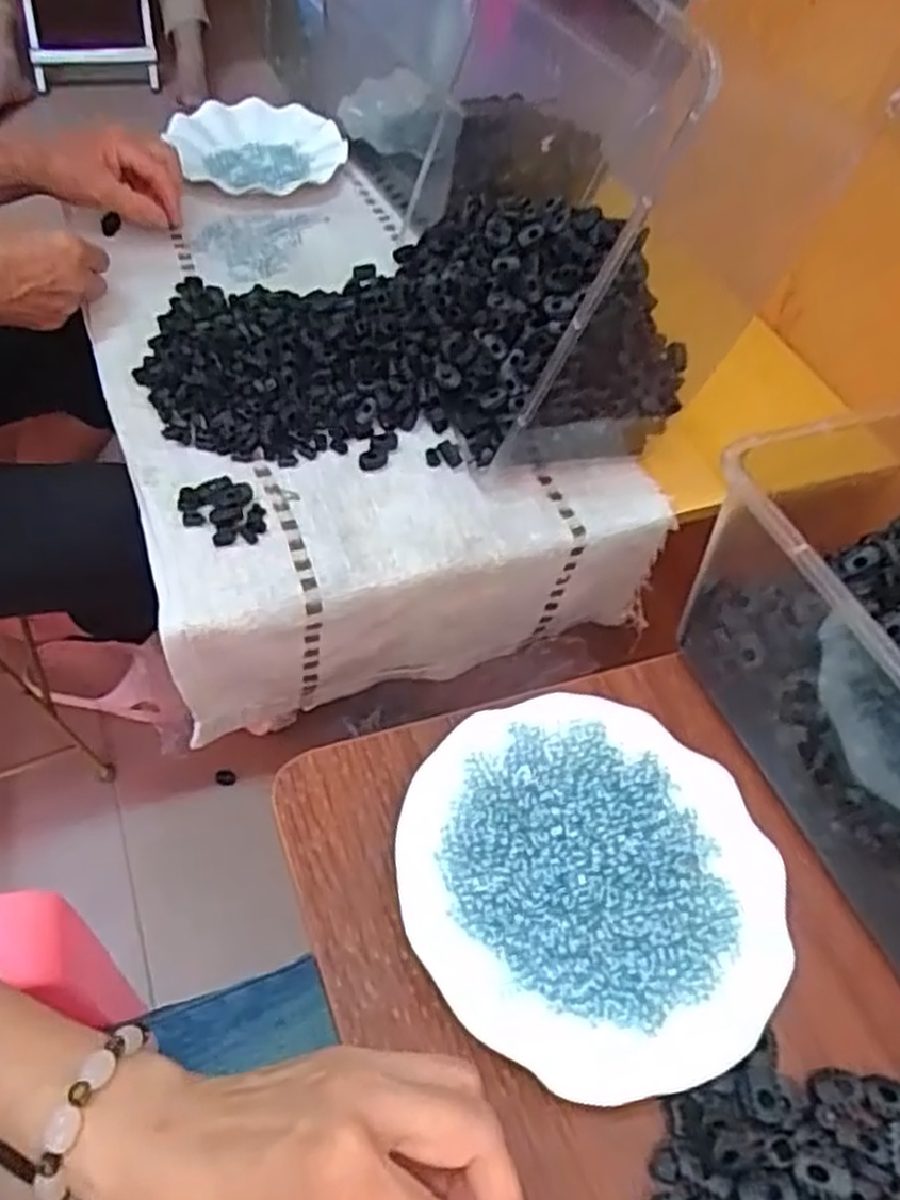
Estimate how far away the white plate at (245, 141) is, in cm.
89.5
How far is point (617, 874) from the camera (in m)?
0.406
